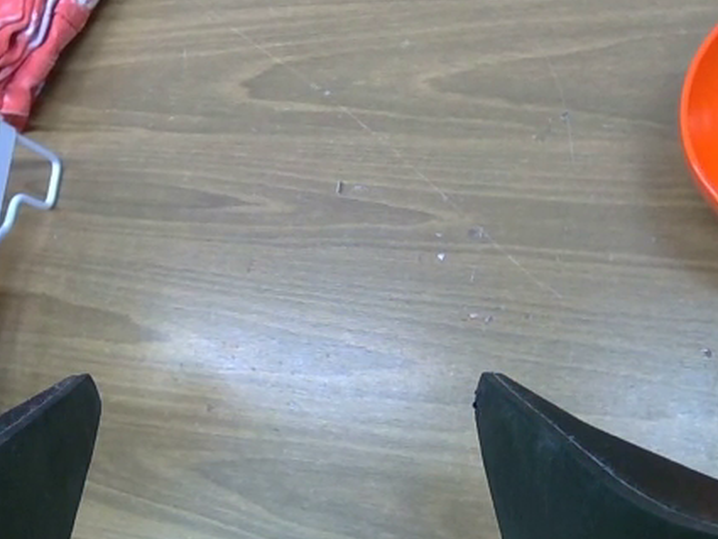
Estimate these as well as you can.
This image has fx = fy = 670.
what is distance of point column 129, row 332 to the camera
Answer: Point column 129, row 332 lies at roughly 362 millimetres from the camera.
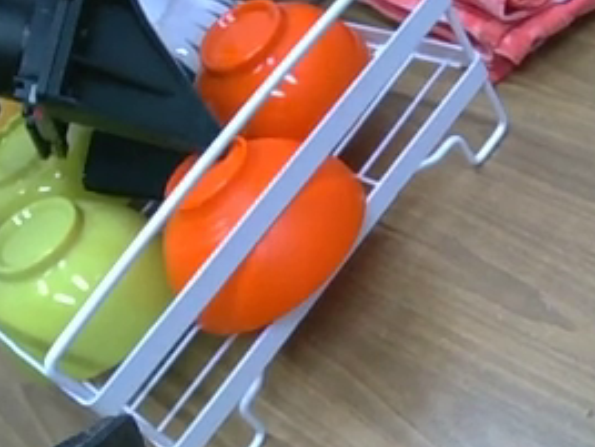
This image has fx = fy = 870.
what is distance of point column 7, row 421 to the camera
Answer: Point column 7, row 421 lies at roughly 570 millimetres from the camera.
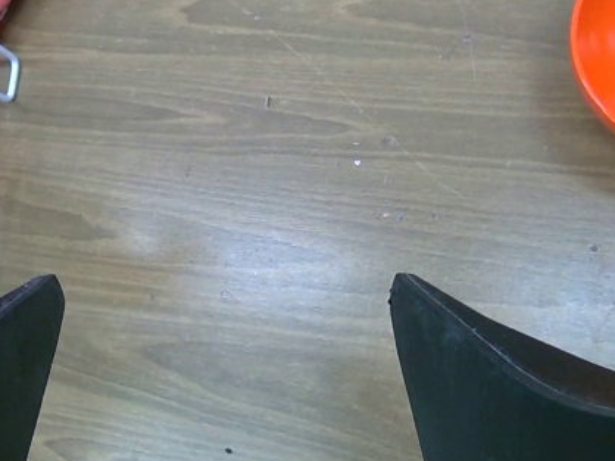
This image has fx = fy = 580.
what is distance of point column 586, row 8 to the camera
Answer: Point column 586, row 8 lies at roughly 251 millimetres from the camera.
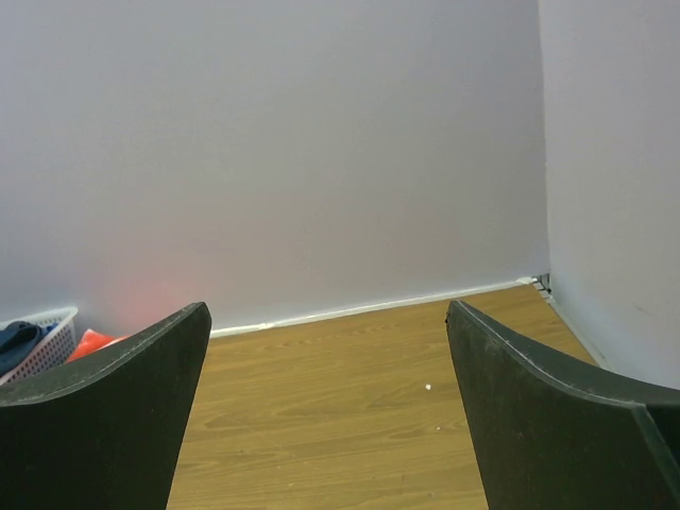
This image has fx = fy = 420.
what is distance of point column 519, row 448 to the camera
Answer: Point column 519, row 448 lies at roughly 89 millimetres from the camera.
